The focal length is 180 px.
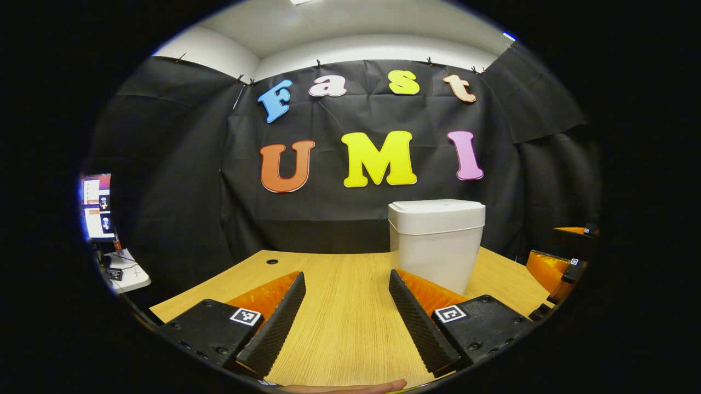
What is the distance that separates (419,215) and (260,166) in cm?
76.1

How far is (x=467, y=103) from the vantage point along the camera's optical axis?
2.185 feet

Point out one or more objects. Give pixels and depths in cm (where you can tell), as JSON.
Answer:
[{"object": "small side table", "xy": [128, 273]}, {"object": "wooden desk", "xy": [350, 328], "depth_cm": 25.7}, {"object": "garbage bin", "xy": [436, 243], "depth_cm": 26.4}, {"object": "monitor", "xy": [98, 208]}]

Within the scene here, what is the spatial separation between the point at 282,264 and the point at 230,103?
1.024 meters

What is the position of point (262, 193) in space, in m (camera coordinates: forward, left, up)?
(0.754, 0.403, 0.043)

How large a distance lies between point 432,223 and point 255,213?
2.488 ft

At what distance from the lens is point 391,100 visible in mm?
743

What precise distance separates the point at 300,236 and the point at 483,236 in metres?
0.918

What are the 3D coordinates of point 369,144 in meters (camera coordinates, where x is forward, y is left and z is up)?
(0.748, -0.095, 0.291)

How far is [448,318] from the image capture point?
57mm

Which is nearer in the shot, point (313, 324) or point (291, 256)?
point (313, 324)

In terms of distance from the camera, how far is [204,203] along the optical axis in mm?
628

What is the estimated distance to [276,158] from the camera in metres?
0.753

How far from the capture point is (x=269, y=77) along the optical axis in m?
0.741

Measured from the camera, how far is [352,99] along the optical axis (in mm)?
744

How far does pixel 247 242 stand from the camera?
2.492 ft

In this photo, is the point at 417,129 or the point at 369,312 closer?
the point at 369,312
